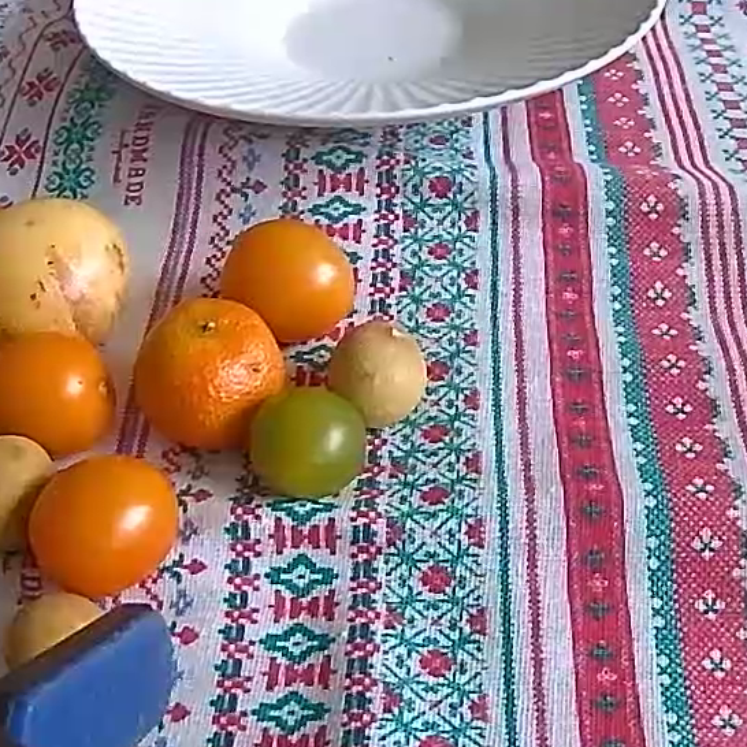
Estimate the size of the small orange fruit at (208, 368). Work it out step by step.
True size ~ 3.9 cm
Endpoints: (162, 435), (251, 308)
Apparent size = sqrt((251 - 162)**2 + (435 - 308)**2) = 155 px
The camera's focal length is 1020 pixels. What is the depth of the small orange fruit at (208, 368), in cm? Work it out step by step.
Distance from the camera = focal length * true size / apparent size = 1020 * 3.9 / 155 = 25.7 cm
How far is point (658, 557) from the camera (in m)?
0.24
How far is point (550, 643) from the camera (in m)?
0.22
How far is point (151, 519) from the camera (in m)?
0.22
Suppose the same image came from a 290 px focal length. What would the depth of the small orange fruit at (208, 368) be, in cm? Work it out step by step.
Distance from the camera = focal length * true size / apparent size = 290 * 3.9 / 155 = 7.3 cm
